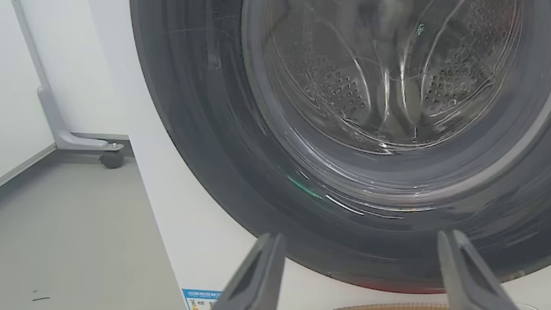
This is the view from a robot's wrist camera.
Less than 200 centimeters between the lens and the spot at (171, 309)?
Yes.
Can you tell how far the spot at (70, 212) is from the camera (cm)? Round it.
102 centimeters.
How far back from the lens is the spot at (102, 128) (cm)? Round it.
115 centimeters.
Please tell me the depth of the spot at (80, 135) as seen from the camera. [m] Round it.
1.19 meters.
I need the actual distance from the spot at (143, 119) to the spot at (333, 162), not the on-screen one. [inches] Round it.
8 inches.
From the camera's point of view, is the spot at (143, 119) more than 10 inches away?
Yes.
